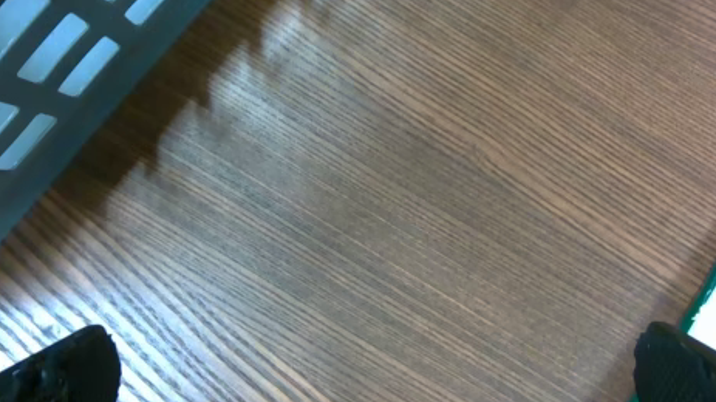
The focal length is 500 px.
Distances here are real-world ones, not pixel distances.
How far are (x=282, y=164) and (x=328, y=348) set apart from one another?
0.281ft

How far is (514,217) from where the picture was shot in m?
0.22

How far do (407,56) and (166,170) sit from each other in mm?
126

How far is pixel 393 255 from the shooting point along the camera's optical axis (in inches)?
8.95

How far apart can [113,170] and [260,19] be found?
0.10m

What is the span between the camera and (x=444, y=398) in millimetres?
220

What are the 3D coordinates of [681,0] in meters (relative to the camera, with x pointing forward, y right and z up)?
(0.227, 0.154, 0.096)

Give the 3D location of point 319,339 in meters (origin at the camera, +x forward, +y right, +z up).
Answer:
(0.227, -0.017, -0.061)

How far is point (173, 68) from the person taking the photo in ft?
0.80

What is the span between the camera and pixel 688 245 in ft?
0.71

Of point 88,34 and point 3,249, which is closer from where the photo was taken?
point 88,34

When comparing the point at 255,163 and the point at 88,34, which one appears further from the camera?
the point at 255,163

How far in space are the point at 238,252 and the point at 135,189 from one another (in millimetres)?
58

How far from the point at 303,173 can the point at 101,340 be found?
15.0 centimetres

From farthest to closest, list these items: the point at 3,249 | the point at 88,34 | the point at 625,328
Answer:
the point at 3,249
the point at 625,328
the point at 88,34

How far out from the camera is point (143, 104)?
243 millimetres

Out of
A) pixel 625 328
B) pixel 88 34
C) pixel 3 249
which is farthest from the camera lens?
pixel 3 249

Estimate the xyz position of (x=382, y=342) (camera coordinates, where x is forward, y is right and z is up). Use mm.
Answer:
(225, 11, -62)

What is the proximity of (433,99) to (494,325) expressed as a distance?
106 millimetres

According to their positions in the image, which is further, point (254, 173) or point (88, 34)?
point (254, 173)

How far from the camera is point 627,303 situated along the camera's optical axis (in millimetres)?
217

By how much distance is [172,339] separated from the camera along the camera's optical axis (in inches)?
9.15

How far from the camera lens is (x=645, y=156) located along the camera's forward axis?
0.22 meters
